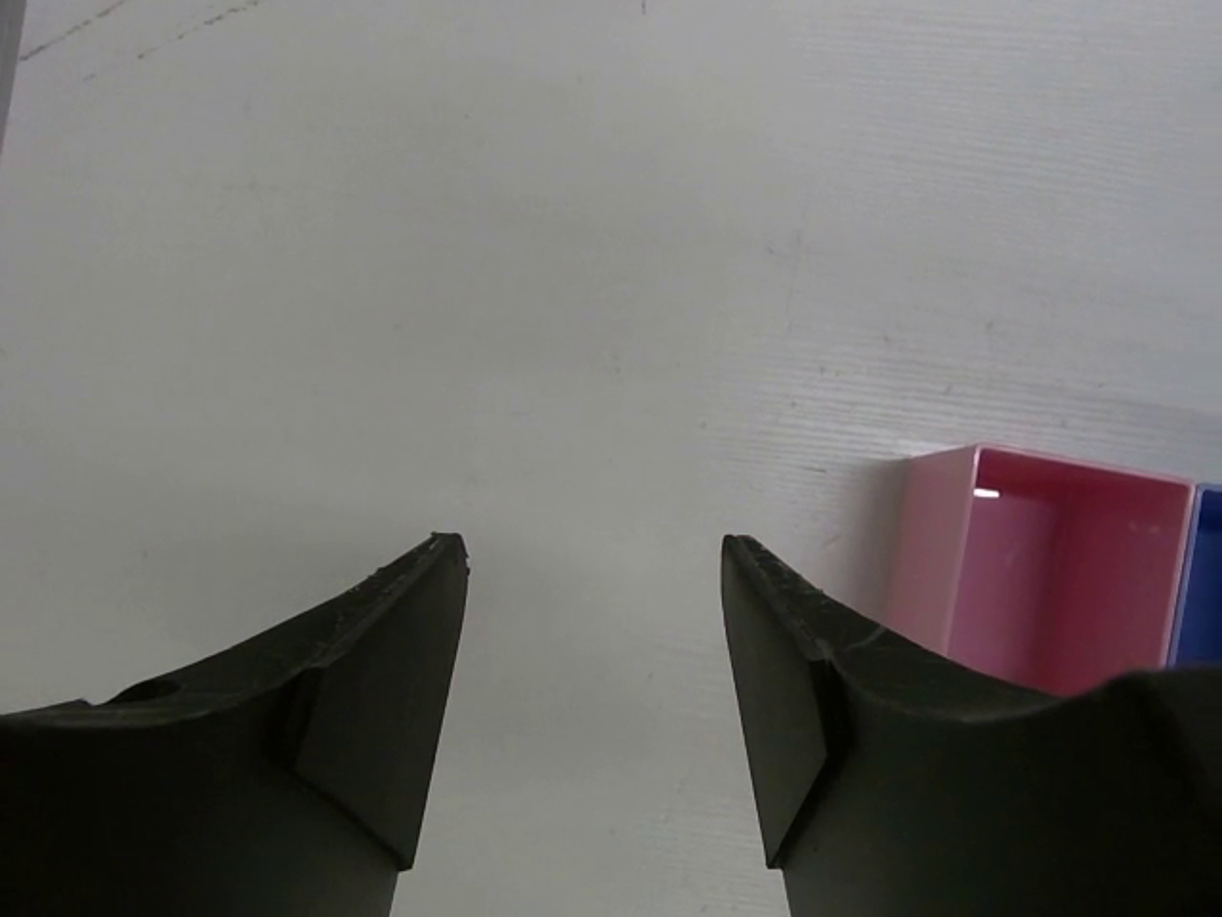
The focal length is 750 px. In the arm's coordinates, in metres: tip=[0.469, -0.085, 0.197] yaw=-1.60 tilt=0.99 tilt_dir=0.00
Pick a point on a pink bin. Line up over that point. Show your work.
Pink bin: at (1037, 562)
Spot straight below the gripper: (619, 546)
Error right in the image ≈ 0.178 m
Error up in the image ≈ -0.008 m
Image right, in the arm's axes = (cos(yaw), sin(yaw)) = (cos(-1.60), sin(-1.60)) = (-0.029, -1.000)
Image up, in the arm's axes = (-sin(yaw), cos(yaw)) = (1.000, -0.029)
Move = error right · image right + error up · image up = 0.178 · (-0.029, -1.000) + (-0.008) · (1.000, -0.029) = (-0.013, -0.178) m
Goal = tip + move = (0.469, -0.085) + (-0.013, -0.178) = (0.456, -0.263) m
Length of the move = √((-0.013)² + (-0.178)²) = 0.178 m
Lined up to begin with (within 0.02 m)? 0.178 ≥ 0.02, so no
